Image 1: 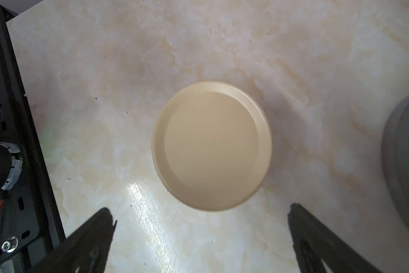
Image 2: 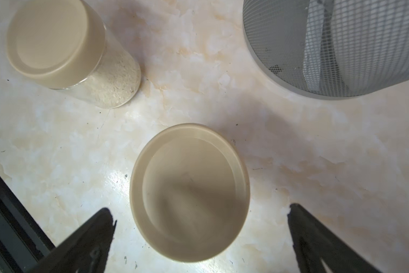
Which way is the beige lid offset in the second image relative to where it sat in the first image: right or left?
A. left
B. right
A
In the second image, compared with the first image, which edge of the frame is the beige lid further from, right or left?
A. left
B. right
B
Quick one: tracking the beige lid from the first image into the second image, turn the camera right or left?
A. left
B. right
A
